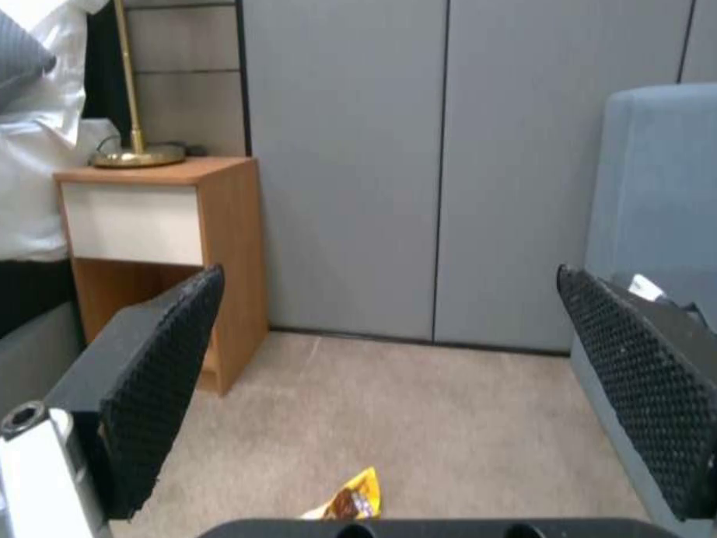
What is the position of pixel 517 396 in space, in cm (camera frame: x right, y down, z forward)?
(41.5, 25.1, 99.0)

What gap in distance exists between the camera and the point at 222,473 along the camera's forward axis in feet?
2.641

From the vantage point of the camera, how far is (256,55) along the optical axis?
1.048 meters

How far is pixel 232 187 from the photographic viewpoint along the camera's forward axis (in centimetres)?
99.1

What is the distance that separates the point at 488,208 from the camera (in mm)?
1043

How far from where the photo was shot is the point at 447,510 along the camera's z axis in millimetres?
719

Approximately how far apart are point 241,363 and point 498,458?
723 millimetres

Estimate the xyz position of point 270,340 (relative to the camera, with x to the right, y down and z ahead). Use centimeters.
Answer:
(-29.4, 17.8, 125.6)

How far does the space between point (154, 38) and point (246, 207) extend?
0.453 meters

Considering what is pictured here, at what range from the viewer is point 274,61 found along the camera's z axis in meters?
1.043

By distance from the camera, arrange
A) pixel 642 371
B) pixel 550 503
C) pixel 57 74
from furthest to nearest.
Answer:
pixel 57 74 → pixel 550 503 → pixel 642 371

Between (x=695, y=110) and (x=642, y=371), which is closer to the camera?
(x=642, y=371)

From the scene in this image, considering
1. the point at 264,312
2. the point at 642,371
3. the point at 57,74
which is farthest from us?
the point at 264,312

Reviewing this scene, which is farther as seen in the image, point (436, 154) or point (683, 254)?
point (436, 154)

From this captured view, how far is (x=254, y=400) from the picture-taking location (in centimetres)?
100.9

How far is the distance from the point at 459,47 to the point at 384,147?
265mm

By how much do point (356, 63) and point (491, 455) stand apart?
31.20 inches

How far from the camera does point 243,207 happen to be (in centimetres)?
105.8

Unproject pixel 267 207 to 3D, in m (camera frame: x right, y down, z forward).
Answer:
(-0.280, -0.141, 1.168)

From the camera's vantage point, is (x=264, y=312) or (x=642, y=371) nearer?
(x=642, y=371)

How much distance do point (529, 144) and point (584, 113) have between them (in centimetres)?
13.3

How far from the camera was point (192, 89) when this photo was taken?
3.614 ft

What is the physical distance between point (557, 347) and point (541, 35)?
64.0 centimetres
